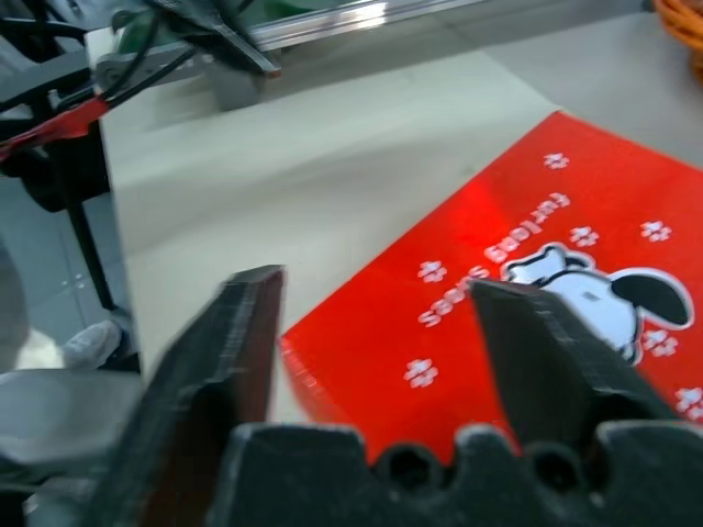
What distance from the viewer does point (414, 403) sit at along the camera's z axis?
0.164 meters

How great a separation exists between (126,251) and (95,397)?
145mm

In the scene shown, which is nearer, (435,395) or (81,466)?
(435,395)

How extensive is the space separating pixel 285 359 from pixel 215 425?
11.5cm

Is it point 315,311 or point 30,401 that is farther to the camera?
point 30,401

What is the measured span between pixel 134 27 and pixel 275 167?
0.167 m

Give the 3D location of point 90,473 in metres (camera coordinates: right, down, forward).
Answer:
(-0.207, 0.171, 0.344)

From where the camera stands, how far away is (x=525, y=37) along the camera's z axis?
1.451 feet

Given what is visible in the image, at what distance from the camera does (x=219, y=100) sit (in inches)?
16.27

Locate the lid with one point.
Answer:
(461,340)

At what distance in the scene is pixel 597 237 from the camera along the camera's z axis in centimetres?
19.7

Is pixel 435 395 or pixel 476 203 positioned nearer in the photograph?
pixel 435 395

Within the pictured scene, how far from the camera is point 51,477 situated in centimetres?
32.1

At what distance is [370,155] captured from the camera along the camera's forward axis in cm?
36.5

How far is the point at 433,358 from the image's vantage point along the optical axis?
174 millimetres

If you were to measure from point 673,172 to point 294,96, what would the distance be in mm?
330

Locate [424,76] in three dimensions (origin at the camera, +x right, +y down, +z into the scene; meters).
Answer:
(0.076, -0.183, 0.425)

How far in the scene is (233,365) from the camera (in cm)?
6.7
